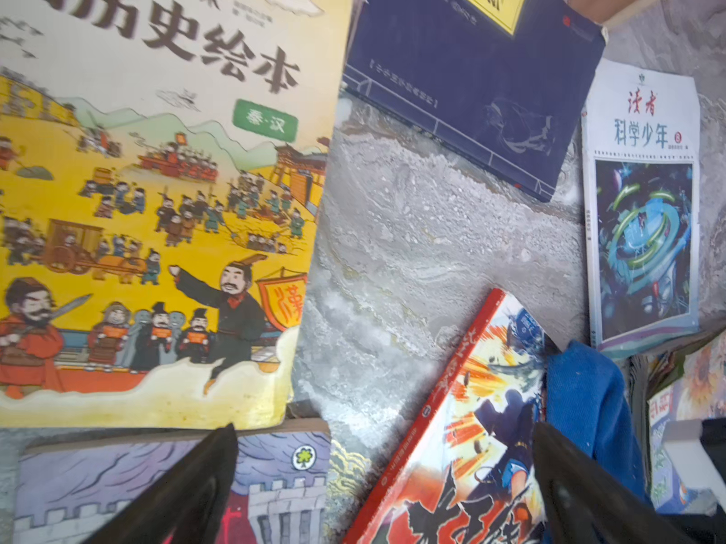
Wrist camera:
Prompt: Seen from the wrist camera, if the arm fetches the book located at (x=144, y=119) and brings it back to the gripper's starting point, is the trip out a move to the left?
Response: Yes.

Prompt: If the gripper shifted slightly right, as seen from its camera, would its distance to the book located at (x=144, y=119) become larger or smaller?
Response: Larger.

